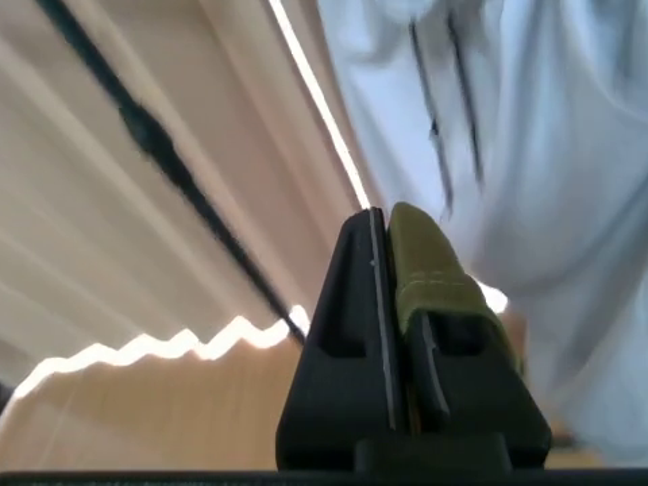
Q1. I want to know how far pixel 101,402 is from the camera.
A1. 52.8 inches

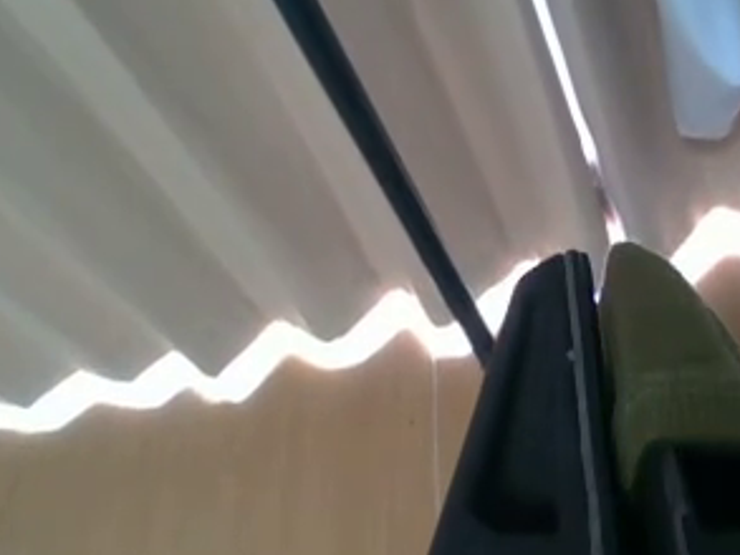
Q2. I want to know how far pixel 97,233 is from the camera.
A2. 43.3 inches

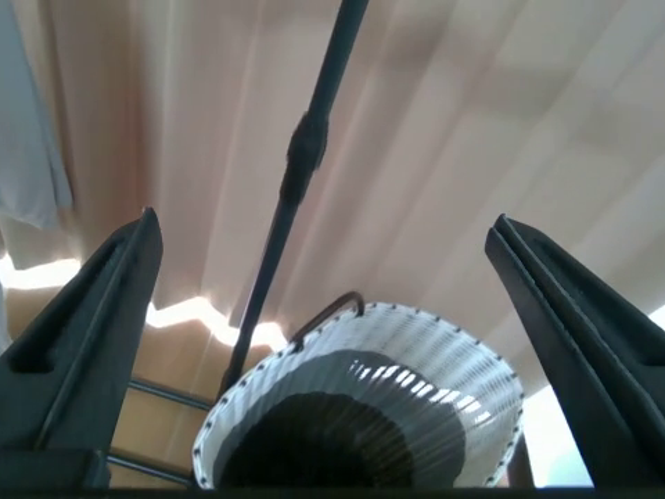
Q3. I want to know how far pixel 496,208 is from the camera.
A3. 33.0 inches

